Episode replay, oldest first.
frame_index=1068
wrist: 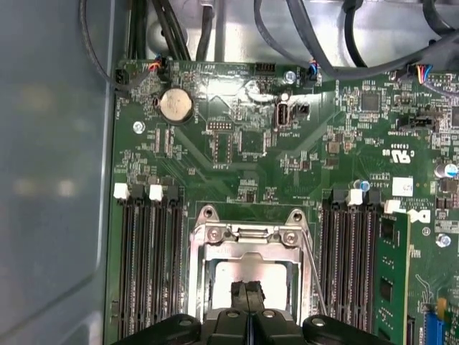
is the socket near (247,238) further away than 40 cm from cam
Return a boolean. False
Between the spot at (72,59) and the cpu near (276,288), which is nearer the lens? The spot at (72,59).
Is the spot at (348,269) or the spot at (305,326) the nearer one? The spot at (305,326).
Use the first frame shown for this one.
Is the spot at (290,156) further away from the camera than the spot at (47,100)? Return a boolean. True
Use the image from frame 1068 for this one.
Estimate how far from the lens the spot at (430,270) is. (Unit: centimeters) 17.7 cm.
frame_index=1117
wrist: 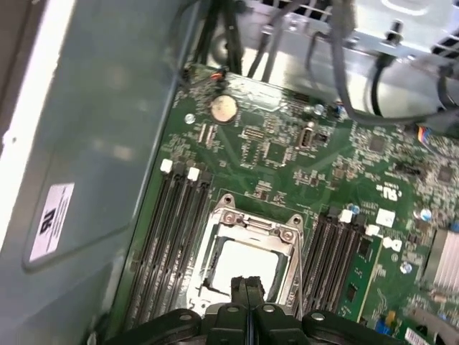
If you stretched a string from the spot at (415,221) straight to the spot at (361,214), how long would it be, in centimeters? 5.4 cm.
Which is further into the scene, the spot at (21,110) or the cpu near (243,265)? The cpu near (243,265).
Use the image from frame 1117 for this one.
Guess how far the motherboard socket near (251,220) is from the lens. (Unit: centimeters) 21.5 cm.
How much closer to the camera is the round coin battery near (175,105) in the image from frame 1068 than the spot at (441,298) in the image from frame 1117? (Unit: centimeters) 4.4 cm.
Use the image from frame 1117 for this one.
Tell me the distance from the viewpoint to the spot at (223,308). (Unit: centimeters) 10.9 cm.
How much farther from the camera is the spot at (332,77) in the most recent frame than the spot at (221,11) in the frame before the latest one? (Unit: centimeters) 3.9 cm.
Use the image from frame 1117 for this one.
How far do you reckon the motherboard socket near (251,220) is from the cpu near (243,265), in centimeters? 3.4 cm.
